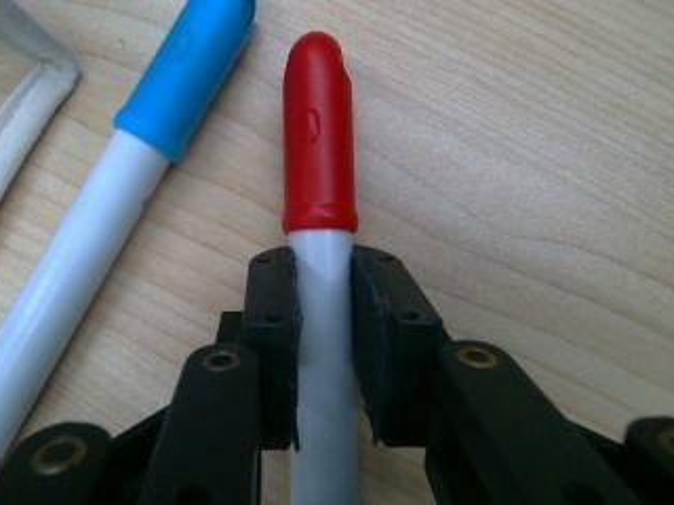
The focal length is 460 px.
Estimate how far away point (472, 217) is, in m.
0.113
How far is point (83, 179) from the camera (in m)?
0.118
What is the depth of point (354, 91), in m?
0.118
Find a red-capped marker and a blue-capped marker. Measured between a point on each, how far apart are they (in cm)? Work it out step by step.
Red-capped marker: pixel (321, 213), depth ≈ 8.5 cm
Blue-capped marker: pixel (156, 120), depth ≈ 10.4 cm
Offset across the image ≈ 4.2 cm
Depth offset = 10.4 − 8.5 = 1.9 cm
Straight-line distance = √(offset across the image² + depth offset²) = √(4.2² + 1.9²) = 4.6 cm
